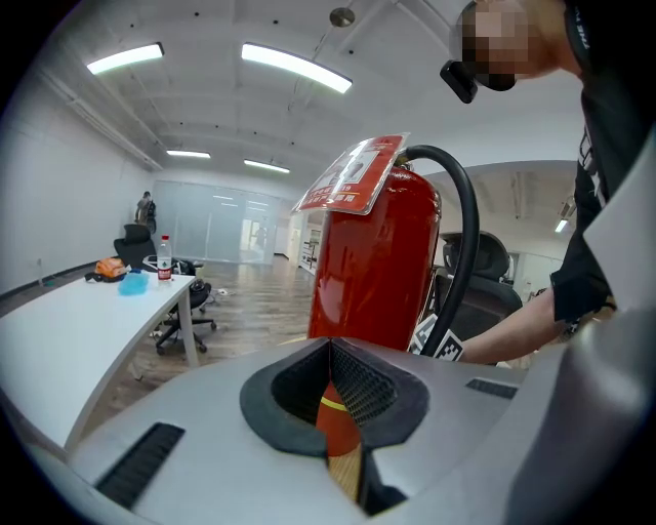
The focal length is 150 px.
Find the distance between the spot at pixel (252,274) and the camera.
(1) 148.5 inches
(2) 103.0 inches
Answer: 1
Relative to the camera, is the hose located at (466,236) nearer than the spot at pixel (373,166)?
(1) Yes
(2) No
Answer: 1
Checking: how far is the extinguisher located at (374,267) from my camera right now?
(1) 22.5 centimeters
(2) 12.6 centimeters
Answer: 2
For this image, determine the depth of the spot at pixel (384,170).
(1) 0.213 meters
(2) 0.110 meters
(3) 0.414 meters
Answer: 2
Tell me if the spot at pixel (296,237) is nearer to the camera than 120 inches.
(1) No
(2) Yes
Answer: 1
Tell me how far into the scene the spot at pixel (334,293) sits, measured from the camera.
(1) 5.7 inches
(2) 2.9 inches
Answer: 1
